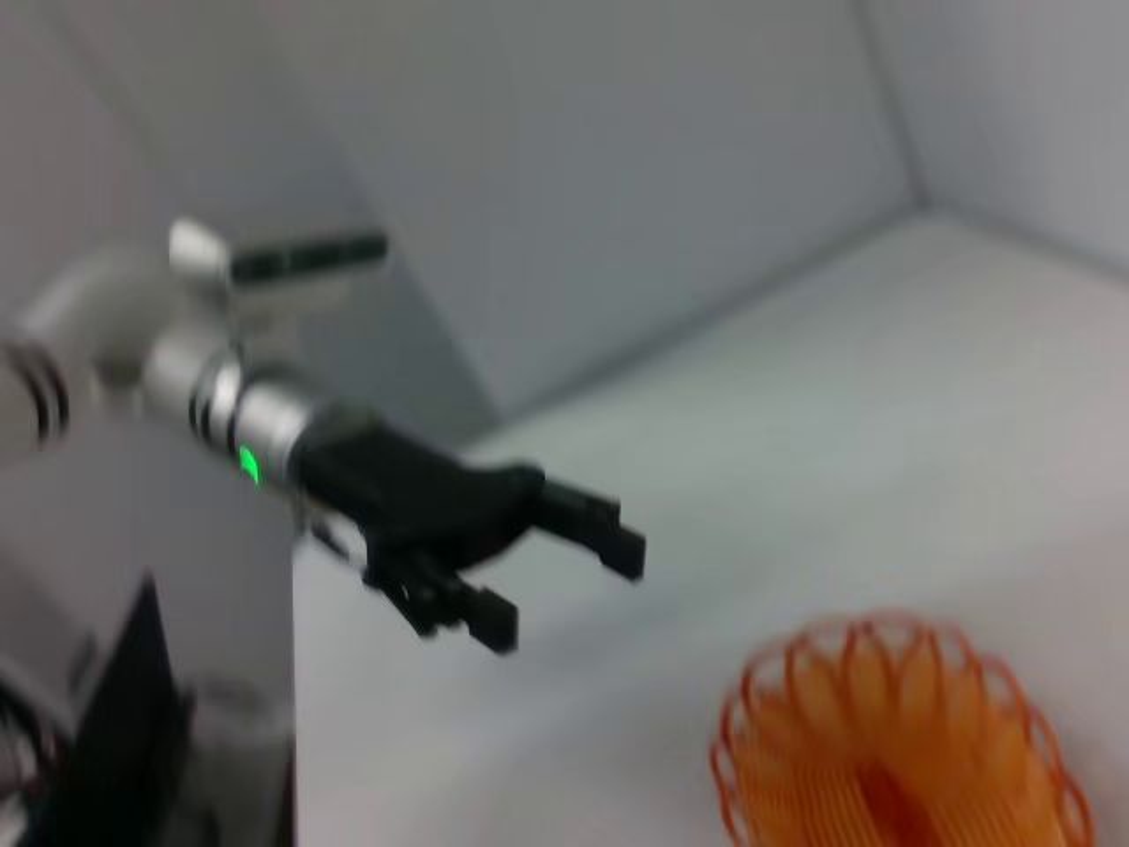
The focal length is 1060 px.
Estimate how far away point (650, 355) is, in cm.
95.4
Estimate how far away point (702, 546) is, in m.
0.69
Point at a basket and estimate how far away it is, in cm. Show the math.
Location: (868, 733)
Edges: (718, 730), (1050, 730)
Apparent size = 1050 - 718 = 332 px
Actual size ~ 14.2 cm
Distance from the camera = focal length * actual size / apparent size = 1060 * 14.2 / 332 = 45.3 cm
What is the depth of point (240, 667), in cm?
157.4
